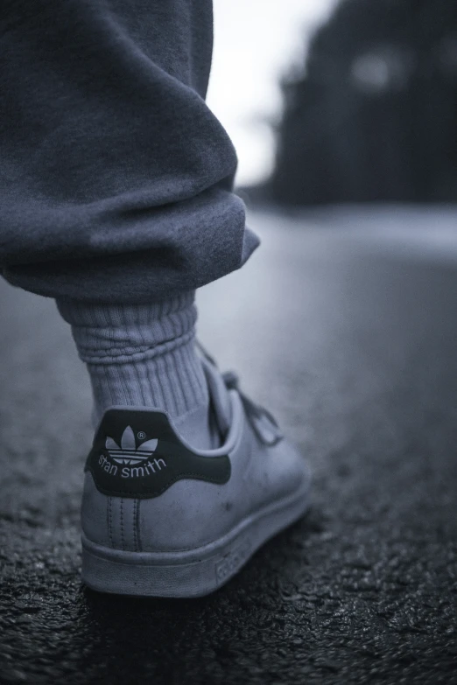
A straight line from the rubber sole at (188, 562) to the black heel patch at (145, 457) would be 6.3 centimeters long.
The white sneaker at (185, 497) has a depth from the camera of 53.1 centimeters.
The white ribbed sock at (144, 359) has a depth from the camera of 54.6 centimeters.
